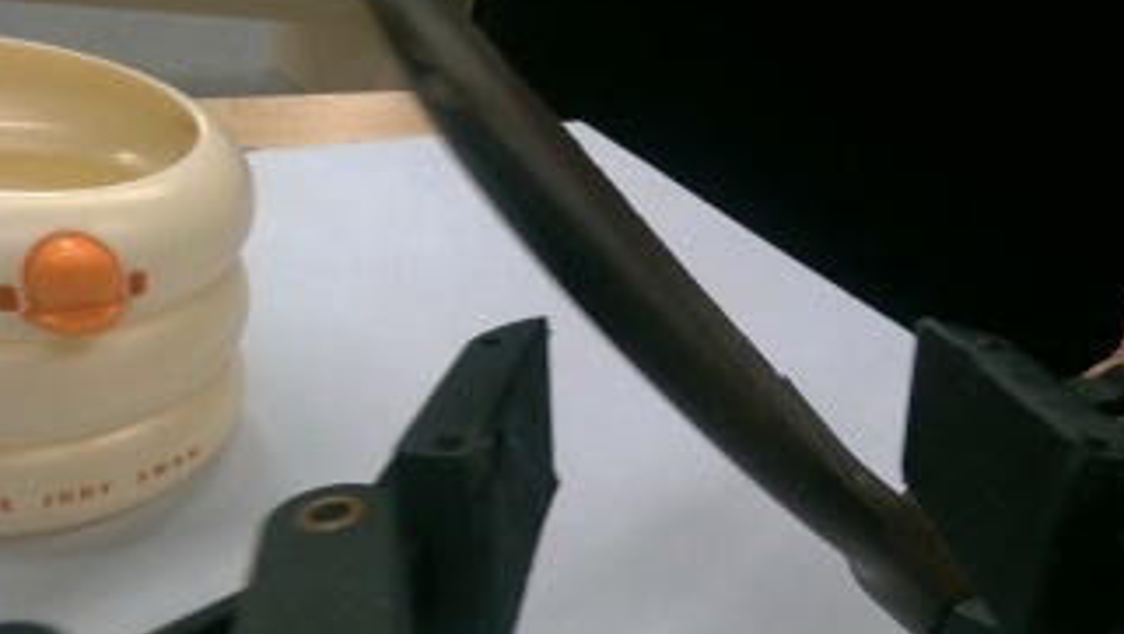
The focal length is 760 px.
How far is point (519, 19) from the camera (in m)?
1.43
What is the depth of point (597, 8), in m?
1.33
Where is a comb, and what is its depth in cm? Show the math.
Position in the image: (649, 299)
Edge pixels: (599, 330), (678, 260)
Size in pixels = √((678 − 599)² + (330 − 260)²) = 106 px
Real size ≈ 1.2 cm
Distance from the camera = focal length × real size ÷ size in pixels = 760 × 1.2 ÷ 106 = 8.6 cm
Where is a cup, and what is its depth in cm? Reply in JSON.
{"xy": [68, 299], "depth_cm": 15.7}
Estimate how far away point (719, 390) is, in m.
0.10
